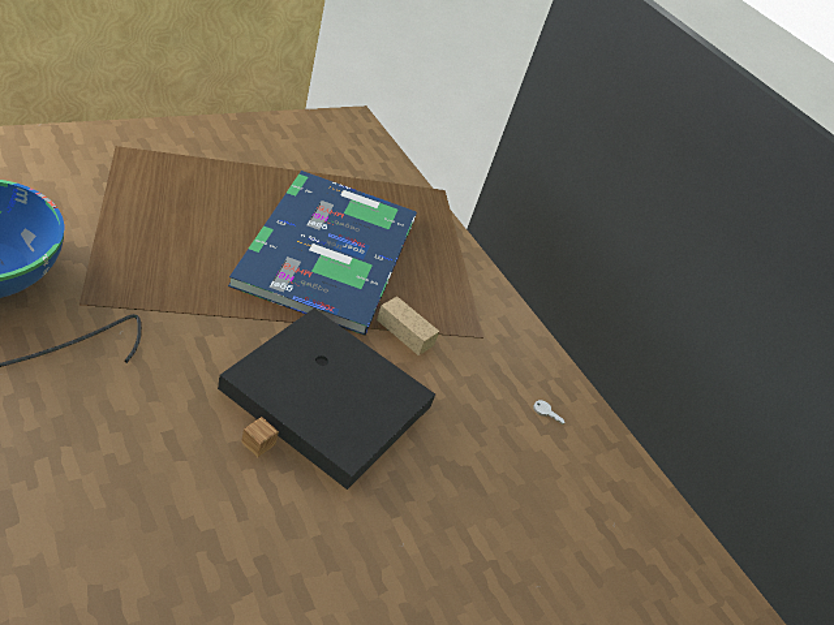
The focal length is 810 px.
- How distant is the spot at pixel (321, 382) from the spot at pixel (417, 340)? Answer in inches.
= 5.1
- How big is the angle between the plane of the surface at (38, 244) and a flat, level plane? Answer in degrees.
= 47
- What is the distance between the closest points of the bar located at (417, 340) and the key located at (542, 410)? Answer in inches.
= 5.0
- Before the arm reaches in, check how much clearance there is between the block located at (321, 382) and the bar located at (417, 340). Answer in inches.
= 2.0
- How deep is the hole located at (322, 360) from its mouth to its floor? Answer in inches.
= 0.2
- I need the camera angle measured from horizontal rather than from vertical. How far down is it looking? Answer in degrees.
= 42
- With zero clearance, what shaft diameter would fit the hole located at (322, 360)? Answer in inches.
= 0.5
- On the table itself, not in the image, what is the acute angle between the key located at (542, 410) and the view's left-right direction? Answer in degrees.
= 18
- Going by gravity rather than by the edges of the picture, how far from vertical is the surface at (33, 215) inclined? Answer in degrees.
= 25
